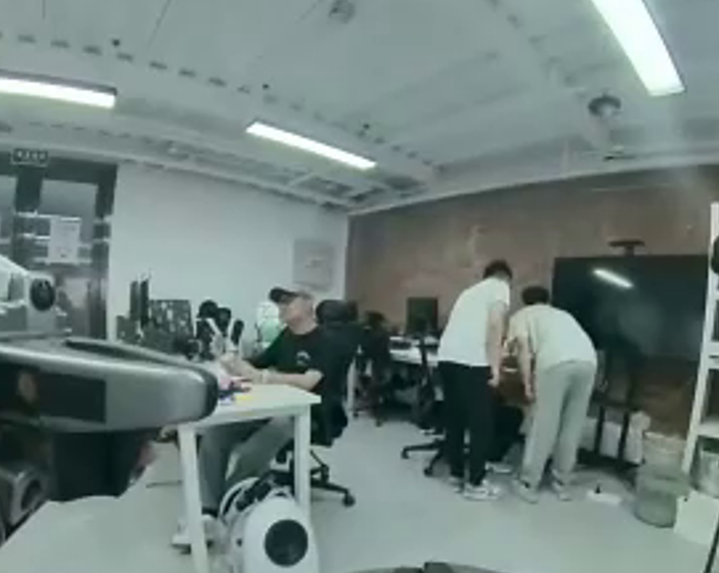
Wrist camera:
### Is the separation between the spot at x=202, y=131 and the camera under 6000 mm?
Yes.

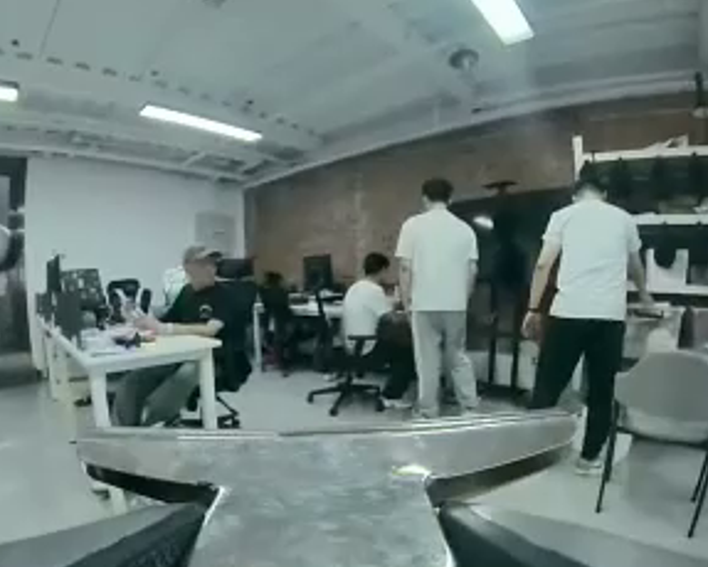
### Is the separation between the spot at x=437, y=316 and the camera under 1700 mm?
No.

